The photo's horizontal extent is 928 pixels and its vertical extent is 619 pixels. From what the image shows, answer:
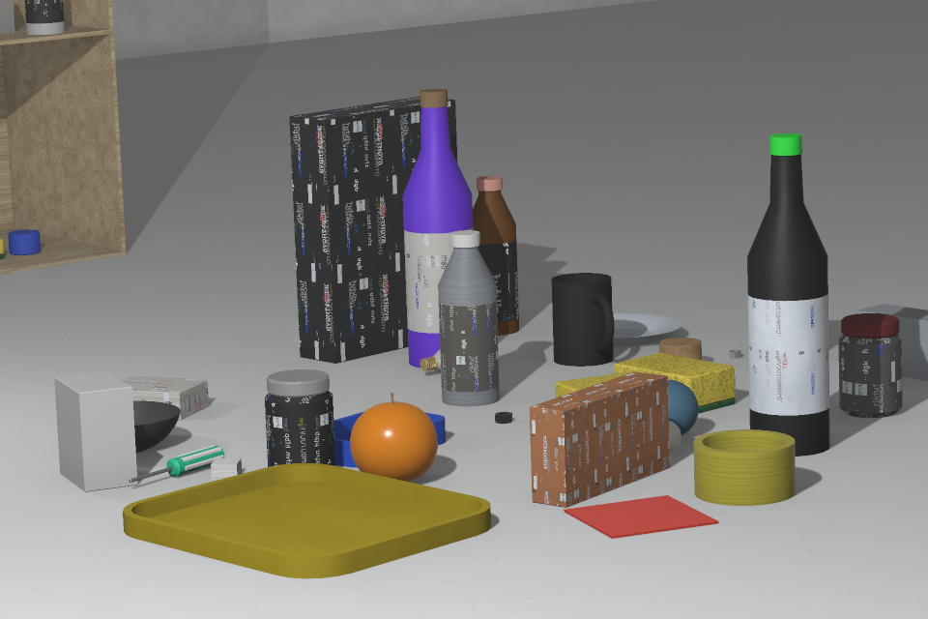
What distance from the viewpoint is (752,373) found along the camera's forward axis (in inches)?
113.24

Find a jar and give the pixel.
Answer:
[870,366]

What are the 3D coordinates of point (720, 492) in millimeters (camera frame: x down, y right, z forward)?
(163, 229, 2699)

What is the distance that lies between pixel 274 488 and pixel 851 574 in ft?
1.950

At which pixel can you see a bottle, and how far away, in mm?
[498,249], 3458 mm

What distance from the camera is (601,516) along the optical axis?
2.664 m

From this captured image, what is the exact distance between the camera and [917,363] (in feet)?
10.408

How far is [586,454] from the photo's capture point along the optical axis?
8.938 feet

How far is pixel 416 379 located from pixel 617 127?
201.2cm

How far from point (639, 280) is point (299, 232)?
23.03 inches

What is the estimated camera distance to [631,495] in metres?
2.742

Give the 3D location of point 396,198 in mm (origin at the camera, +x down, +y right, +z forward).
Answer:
(-124, -75, 3389)

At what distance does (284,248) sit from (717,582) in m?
1.739

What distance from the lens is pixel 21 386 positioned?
329.2 centimetres

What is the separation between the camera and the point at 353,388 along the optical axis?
3226 mm

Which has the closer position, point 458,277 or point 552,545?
point 552,545

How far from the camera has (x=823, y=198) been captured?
14.338ft

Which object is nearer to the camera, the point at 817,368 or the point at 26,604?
the point at 26,604

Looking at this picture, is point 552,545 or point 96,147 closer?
point 552,545
